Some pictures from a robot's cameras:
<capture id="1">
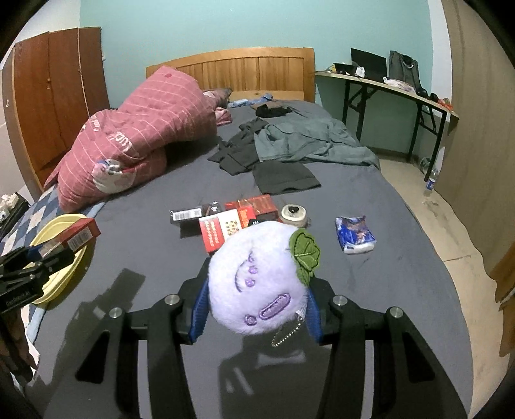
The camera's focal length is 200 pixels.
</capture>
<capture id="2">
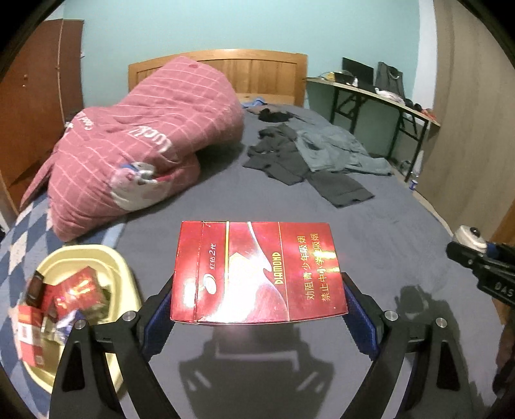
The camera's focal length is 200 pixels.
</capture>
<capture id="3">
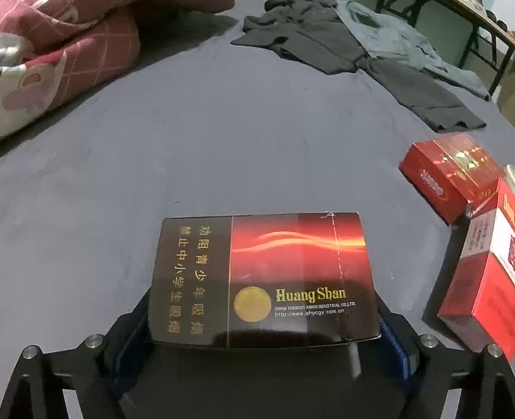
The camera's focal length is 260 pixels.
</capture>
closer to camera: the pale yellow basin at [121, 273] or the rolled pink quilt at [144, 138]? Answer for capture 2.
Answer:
The pale yellow basin
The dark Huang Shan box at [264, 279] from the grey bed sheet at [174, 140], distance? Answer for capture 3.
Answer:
About 12.0 cm
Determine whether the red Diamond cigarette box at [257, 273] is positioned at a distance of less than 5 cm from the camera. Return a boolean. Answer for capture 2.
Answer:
False
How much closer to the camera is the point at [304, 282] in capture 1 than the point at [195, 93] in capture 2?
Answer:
34.1 cm
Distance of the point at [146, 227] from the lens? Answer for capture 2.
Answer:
About 35.6 cm
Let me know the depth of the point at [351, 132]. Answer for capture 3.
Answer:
About 18.1 cm
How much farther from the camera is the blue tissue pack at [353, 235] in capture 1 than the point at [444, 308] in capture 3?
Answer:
19.6 cm
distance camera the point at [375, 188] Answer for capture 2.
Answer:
About 49.4 cm
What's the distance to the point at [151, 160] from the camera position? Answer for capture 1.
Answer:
About 49.2 cm
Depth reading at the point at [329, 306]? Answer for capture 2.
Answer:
About 8.4 cm
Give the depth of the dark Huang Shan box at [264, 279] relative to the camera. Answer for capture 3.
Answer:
About 9.2 cm
